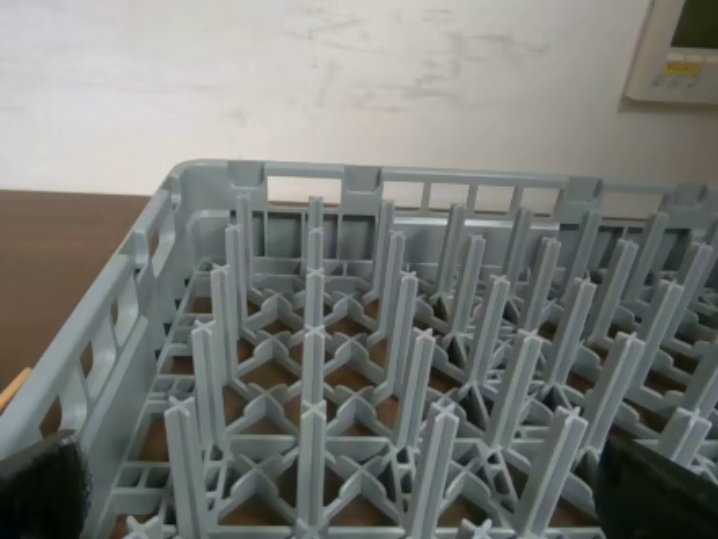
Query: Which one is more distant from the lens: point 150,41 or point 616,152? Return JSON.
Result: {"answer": "point 616,152"}
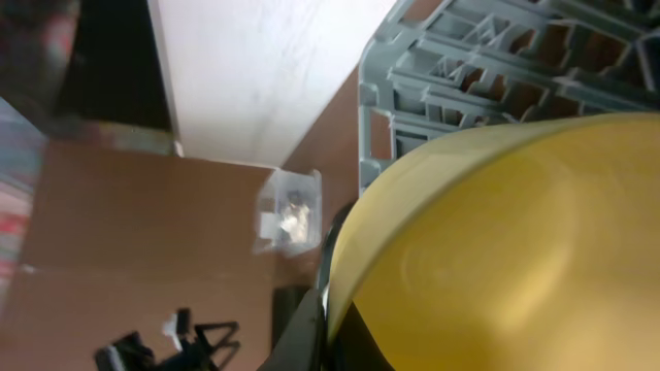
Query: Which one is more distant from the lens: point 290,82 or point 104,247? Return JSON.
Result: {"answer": "point 104,247"}
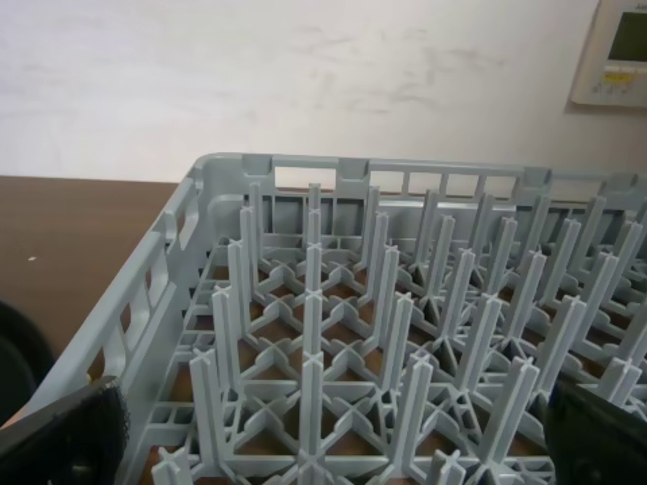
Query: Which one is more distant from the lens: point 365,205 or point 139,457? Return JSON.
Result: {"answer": "point 365,205"}
